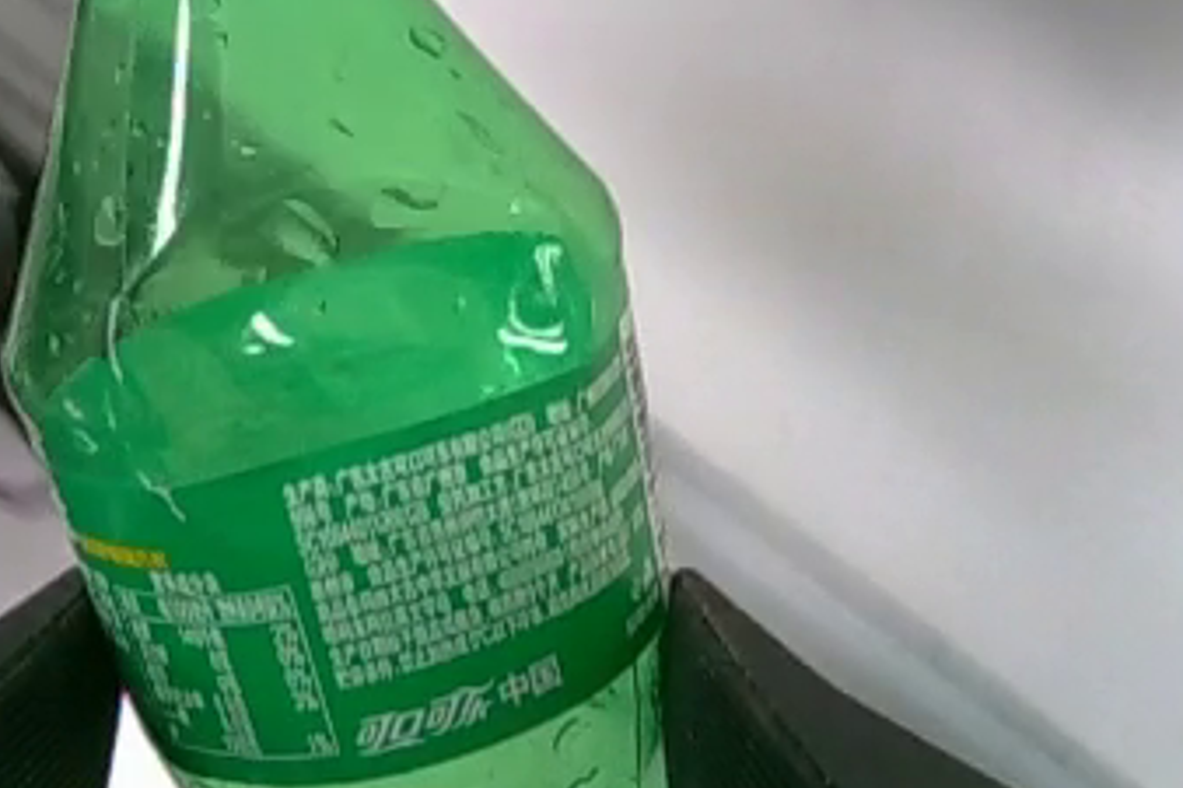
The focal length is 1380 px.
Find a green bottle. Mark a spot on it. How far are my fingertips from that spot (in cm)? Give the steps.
Where the fingertips would meet: pixel (394, 587), depth ≈ 14.9 cm
Green bottle: pixel (348, 485), depth ≈ 10.3 cm
Ahead = object depth − fingertip depth = 10.3 − 14.9 = -4.6 cm
Right of the fingertips ≈ -0.2 cm
Down from the fingertips ≈ -1.3 cm
Distance = √(ahead² + right² + down²) = √((-4.6)² + (-0.2)² + (-1.3)²) = 4.8 cm
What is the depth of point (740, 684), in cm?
10.8
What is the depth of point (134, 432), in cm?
10.6
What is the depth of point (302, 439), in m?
0.102
